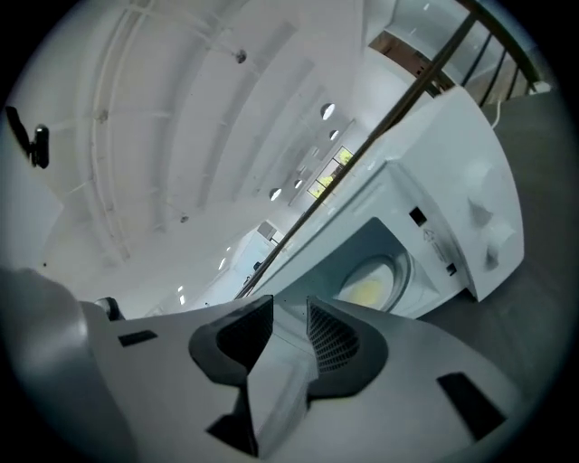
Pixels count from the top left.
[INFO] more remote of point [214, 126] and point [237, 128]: Point [237, 128].
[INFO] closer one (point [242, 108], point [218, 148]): Point [242, 108].
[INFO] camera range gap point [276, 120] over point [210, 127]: 1.50m.
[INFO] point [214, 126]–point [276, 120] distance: 2.37m.
